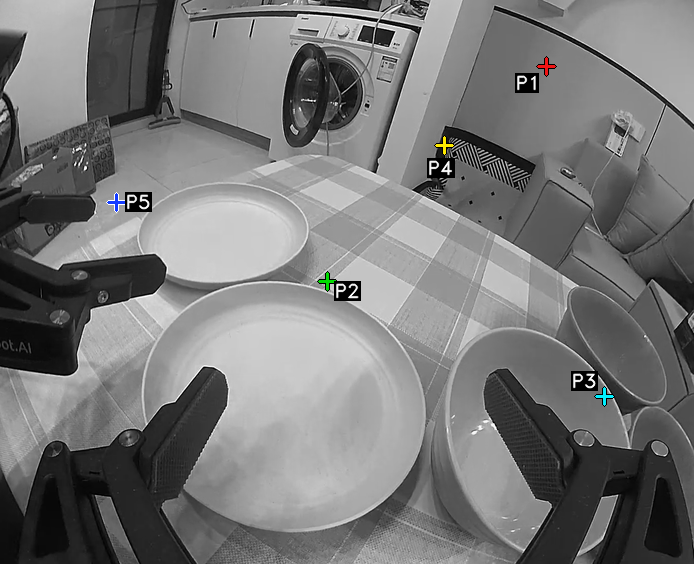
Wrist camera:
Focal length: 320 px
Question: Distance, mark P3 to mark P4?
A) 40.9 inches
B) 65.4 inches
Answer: B

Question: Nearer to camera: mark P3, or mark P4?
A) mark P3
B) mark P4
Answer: A

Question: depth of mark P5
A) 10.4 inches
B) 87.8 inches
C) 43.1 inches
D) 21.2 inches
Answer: C

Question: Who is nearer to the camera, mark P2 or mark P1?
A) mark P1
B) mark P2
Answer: B

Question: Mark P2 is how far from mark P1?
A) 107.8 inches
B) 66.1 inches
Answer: B

